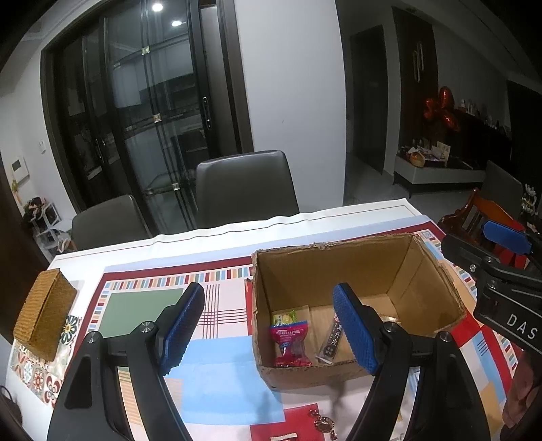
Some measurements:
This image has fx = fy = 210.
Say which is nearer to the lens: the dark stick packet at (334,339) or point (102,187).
dark stick packet at (334,339)

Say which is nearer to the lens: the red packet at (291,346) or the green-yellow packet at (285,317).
red packet

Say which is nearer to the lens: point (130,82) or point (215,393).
point (215,393)

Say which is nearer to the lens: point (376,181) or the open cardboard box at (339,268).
open cardboard box at (339,268)

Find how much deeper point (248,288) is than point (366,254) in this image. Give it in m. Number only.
0.140

